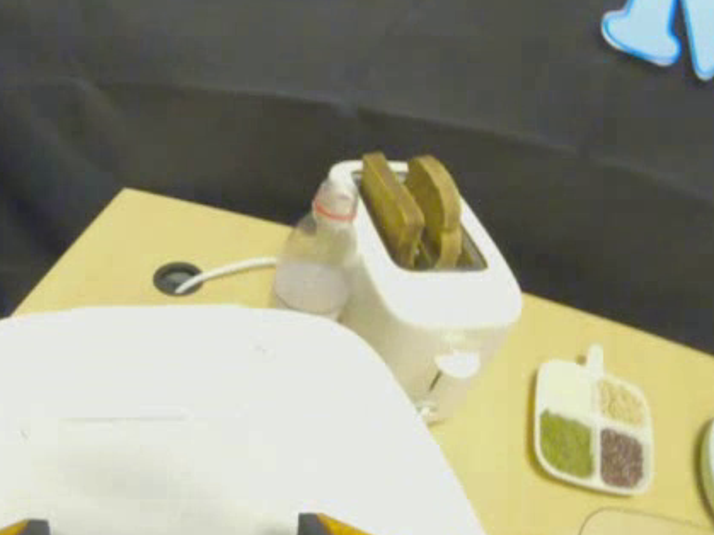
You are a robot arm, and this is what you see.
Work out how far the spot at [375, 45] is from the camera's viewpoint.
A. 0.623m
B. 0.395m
A

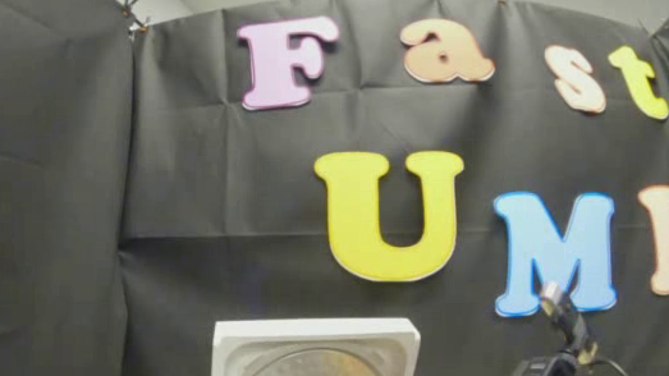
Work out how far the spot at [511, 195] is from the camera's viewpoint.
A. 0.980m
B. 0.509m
A

